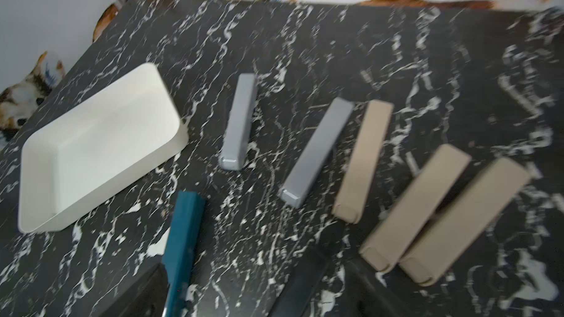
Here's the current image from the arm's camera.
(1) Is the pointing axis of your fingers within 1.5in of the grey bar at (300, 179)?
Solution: no
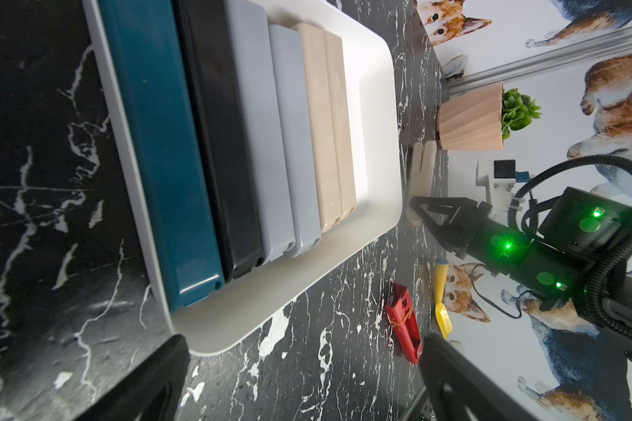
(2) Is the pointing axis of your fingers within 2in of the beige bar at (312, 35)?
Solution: no
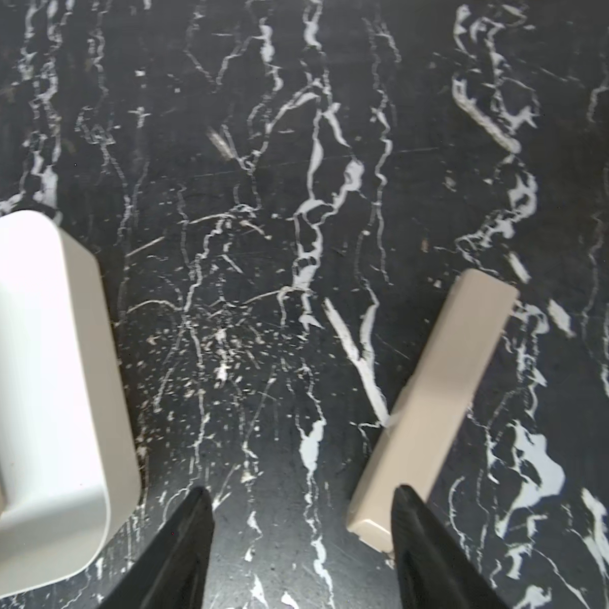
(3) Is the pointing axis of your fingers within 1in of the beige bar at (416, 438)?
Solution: no
